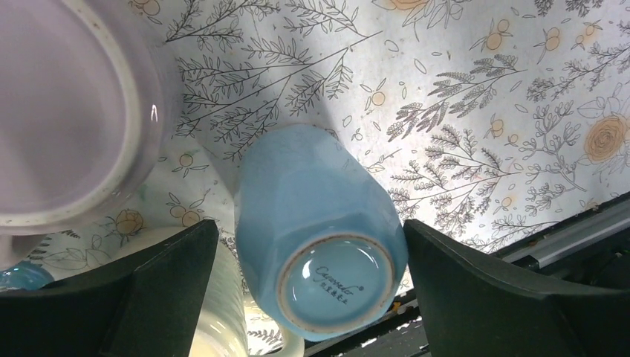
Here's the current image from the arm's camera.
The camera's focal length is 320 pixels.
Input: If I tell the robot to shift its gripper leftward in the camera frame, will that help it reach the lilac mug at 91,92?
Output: yes
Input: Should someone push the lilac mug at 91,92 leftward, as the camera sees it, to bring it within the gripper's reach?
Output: no
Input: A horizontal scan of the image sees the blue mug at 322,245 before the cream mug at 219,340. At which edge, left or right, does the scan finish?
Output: left
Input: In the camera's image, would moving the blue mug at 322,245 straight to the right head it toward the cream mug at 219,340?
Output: no
